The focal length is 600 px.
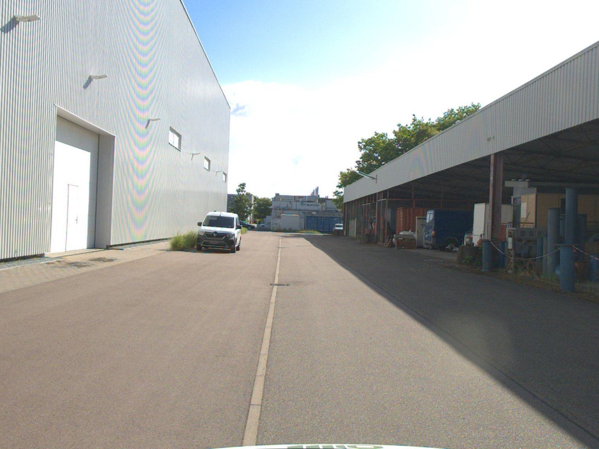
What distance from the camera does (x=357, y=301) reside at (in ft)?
39.4

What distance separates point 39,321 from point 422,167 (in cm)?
2643

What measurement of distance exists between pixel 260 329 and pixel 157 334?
61.2 inches

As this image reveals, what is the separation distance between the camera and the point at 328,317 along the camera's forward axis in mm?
9995

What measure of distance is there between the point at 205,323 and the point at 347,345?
8.00 feet

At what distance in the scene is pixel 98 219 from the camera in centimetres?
2460

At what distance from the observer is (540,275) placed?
57.8 feet

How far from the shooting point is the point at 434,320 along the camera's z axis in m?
9.66

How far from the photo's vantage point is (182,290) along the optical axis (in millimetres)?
12870

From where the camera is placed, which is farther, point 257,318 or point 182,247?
point 182,247

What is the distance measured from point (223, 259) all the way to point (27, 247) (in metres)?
8.39

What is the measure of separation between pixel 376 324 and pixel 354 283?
631 centimetres

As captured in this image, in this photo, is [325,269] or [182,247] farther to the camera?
[182,247]

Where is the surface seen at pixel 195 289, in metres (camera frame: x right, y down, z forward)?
(-2.26, 1.36, 13.22)

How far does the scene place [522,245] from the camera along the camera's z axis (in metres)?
20.5

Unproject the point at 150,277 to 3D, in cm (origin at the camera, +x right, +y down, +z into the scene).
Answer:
(-373, 126, 1516)

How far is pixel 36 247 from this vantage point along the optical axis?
675 inches

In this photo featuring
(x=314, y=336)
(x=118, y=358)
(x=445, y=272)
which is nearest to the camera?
(x=118, y=358)

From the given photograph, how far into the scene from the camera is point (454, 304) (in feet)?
37.6

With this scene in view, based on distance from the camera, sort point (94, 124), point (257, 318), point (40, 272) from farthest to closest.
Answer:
point (94, 124) → point (40, 272) → point (257, 318)

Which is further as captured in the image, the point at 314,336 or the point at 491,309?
the point at 491,309

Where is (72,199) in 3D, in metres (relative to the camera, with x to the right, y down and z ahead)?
(-8.16, -0.86, 21.78)

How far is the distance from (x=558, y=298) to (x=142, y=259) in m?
13.4
